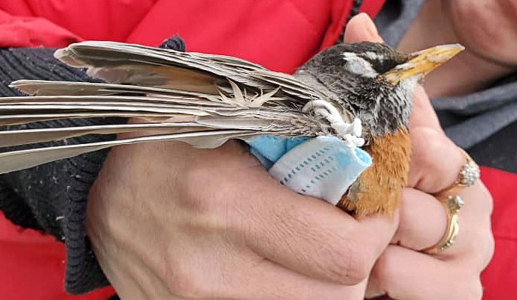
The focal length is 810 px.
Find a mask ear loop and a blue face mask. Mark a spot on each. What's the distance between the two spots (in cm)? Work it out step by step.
Mask ear loop: pixel (337, 122), depth ≈ 24.7 cm
Blue face mask: pixel (312, 164), depth ≈ 24.8 cm
Difference in the image plane ≈ 1.5 cm
Depth difference = 24.8 − 24.7 = 0.1 cm
Straight-line distance = √(difference in the image plane² + depth difference²) = √(1.5² + 0.1²) = 1.5 cm
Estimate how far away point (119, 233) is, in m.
0.278
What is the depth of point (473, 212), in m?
0.323
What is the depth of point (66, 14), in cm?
35.8
